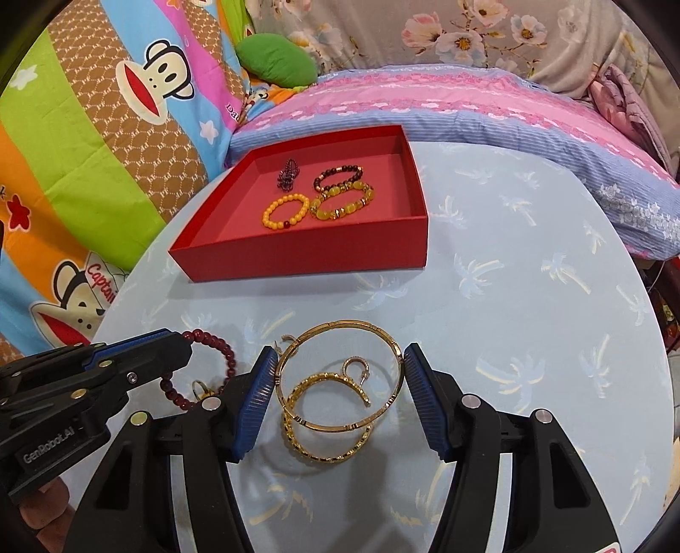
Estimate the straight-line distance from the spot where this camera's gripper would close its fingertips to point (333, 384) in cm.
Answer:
4.5

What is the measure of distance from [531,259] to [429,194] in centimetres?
13.3

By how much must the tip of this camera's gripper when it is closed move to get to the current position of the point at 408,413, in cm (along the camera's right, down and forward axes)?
(3.9, 4.0, 1.3)

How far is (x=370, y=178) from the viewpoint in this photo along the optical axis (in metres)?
0.315

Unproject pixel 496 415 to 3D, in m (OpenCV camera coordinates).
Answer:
(0.049, 0.040, 0.065)

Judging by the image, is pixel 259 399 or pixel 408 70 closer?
pixel 259 399

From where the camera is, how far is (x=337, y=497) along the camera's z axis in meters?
0.116

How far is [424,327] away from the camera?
0.577ft

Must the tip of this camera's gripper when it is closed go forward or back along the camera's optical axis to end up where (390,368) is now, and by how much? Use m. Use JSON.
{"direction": "forward", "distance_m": 0.034}

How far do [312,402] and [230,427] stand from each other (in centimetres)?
9.6

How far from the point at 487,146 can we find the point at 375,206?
0.259 meters

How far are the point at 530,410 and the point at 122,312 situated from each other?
1.413 feet

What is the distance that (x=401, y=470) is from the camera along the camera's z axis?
0.396 ft

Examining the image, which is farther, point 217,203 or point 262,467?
point 217,203

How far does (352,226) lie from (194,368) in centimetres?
17.2

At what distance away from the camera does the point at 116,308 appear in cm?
26.6

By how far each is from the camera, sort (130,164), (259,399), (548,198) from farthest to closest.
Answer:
(130,164) → (548,198) → (259,399)

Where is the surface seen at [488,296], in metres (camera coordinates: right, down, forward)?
(0.112, 0.007, 0.178)

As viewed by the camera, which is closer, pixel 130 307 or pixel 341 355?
pixel 341 355

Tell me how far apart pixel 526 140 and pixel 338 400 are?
19.39 inches

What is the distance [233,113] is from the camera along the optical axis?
513mm

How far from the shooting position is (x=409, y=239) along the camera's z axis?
18.4 cm

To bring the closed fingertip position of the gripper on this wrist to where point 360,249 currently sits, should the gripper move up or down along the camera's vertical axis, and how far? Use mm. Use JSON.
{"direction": "up", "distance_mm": 64}

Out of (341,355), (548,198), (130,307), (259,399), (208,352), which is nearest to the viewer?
(259,399)

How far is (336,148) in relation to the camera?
0.355 metres

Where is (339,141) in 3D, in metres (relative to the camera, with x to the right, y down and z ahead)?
(-0.002, -0.213, 0.346)

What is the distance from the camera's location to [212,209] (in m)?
0.287
